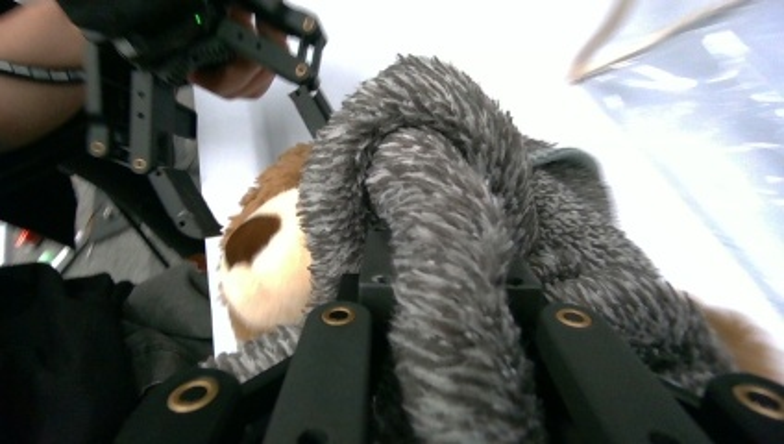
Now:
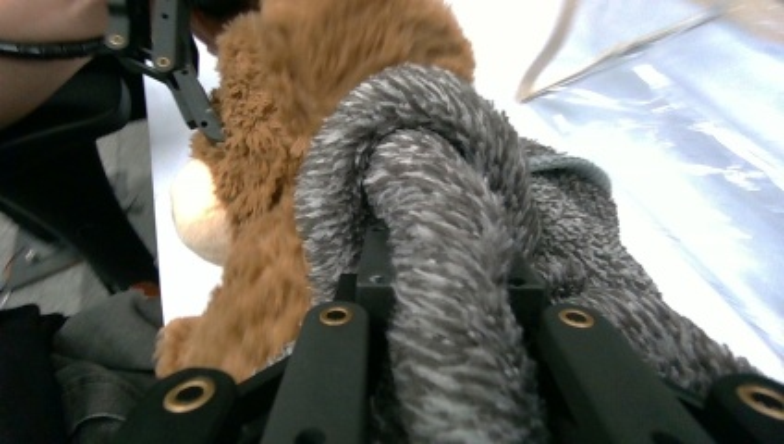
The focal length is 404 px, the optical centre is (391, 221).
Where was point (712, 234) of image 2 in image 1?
[780, 242]
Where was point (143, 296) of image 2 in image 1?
[197, 270]
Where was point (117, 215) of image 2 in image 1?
hidden
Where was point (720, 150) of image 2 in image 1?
out of view
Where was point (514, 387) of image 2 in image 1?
on the gripper
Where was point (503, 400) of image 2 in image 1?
on the gripper
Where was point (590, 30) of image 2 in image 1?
out of view
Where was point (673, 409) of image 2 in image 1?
on the gripper
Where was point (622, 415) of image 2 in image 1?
on the gripper
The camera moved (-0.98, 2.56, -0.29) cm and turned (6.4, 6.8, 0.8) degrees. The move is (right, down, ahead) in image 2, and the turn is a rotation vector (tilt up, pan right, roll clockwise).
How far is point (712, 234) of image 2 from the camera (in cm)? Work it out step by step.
Same point in image 1: (780, 242)
Lens distortion: small
Without the rotation = (780, 242) rotated by (-6.4, -6.8, -0.8) degrees = (701, 279)
Shift in y = 279 - 234 = 45 px
Pixels from centre = 279 - 221 = 58 px
Depth = (focal length * move down - pixels from centre * move ahead) / shift = (404 * 2.56 - 58 * (-0.29)) / 45 = (1034.24 - (-16.82)) / 45 = 1051.06 / 45 = 23.4 cm
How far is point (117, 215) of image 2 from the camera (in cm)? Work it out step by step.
Same point in image 1: hidden, so can't triangulate
Depth ≈ 46.9 cm
